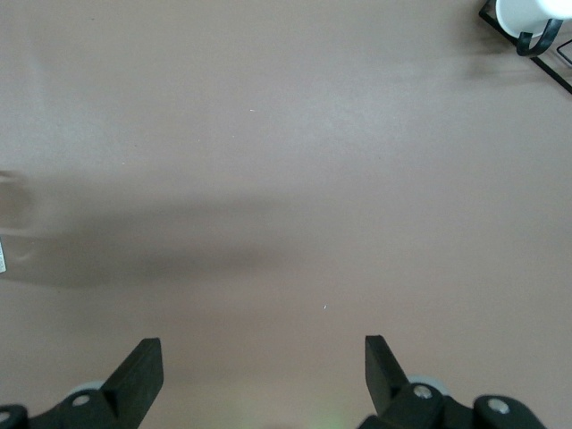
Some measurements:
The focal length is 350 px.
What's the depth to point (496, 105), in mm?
about 574 mm
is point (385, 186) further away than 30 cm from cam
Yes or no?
yes
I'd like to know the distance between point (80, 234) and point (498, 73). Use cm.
about 77.8 cm
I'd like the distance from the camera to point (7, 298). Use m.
about 0.658 m
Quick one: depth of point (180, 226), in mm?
about 625 mm
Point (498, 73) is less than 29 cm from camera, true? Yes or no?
no
